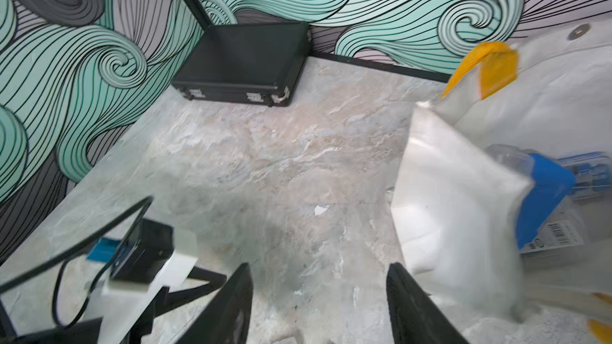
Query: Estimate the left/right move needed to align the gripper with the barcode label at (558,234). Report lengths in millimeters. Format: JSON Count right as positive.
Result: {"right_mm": 262}
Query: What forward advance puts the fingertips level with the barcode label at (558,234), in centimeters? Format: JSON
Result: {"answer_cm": 12.0}
